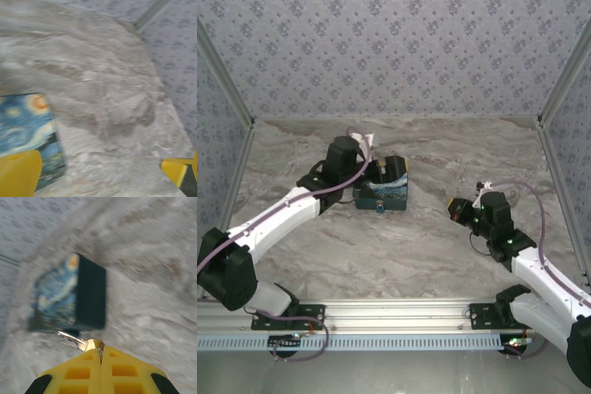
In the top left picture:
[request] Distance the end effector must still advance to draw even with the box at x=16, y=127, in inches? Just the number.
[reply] 4.0
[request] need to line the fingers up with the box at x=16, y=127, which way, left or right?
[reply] left
